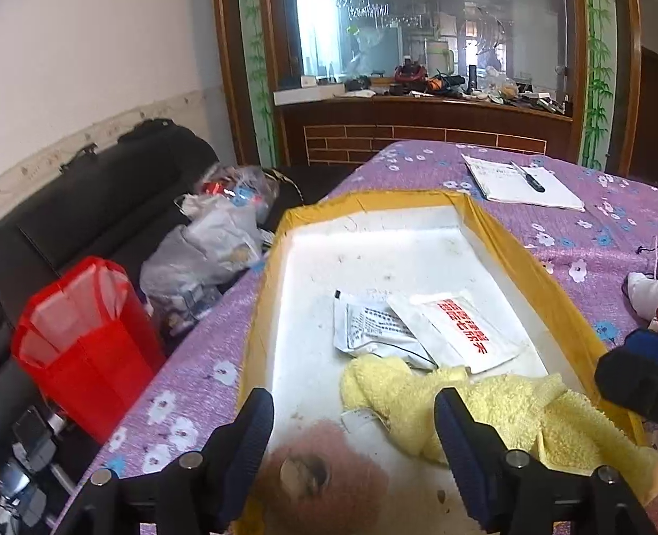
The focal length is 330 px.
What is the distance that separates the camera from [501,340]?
193mm

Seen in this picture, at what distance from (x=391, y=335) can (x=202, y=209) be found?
3.072 feet

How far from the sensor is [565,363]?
0.16 metres

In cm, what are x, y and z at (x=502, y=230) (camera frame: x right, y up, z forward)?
(14.5, 3.5, 24.8)

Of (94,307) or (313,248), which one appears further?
(94,307)

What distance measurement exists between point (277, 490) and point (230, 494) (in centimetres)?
6.6

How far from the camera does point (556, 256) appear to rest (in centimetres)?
26.2

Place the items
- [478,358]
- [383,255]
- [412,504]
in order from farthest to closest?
[383,255] → [478,358] → [412,504]

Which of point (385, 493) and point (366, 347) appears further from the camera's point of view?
point (366, 347)

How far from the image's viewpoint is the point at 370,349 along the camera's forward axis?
0.637ft

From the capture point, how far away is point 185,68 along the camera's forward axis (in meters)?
1.32

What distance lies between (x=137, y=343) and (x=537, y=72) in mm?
1539

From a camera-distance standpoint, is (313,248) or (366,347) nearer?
(366,347)

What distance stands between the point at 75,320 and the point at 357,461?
59.2 centimetres

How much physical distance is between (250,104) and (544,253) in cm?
159.2

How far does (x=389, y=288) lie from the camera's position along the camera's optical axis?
264 millimetres

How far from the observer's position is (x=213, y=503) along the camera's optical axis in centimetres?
6.0

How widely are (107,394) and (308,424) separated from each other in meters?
0.37

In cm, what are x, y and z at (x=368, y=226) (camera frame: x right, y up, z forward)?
(3.9, 4.2, 33.1)

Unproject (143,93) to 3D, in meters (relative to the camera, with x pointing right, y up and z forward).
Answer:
(-0.831, 0.795, 1.144)

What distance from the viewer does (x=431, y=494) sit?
12.6 centimetres

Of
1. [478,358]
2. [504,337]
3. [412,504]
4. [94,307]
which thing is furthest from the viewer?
[94,307]

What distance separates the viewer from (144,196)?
3.264ft
